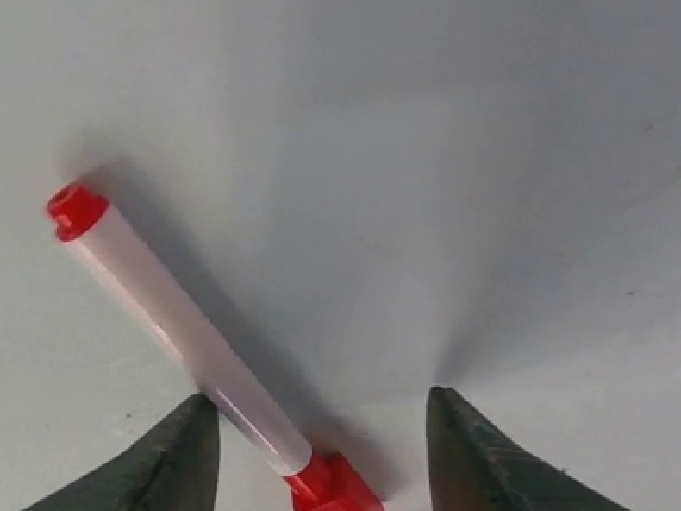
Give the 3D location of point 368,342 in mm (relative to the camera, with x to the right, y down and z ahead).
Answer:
(5, 17, 144)

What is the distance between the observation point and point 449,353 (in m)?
0.148

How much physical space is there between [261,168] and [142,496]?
0.056 m

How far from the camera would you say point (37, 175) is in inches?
4.61

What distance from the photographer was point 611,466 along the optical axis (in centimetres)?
17.5

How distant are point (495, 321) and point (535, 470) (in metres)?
0.049

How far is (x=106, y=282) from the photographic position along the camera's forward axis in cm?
12.8

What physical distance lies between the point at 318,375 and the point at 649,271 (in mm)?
67

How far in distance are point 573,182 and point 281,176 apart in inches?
1.97

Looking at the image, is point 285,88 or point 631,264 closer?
point 285,88

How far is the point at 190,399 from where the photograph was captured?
13.2 cm

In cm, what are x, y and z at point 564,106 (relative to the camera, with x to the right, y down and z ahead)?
(3.6, -2.4, 12.1)

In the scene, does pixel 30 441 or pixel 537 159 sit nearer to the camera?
pixel 537 159

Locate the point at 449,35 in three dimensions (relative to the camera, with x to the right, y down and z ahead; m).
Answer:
(0.016, -0.032, 0.112)

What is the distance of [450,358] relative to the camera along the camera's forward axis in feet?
0.488

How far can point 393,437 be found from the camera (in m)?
0.160

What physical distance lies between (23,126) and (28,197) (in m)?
0.012

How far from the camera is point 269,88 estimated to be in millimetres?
114

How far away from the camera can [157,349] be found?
139mm
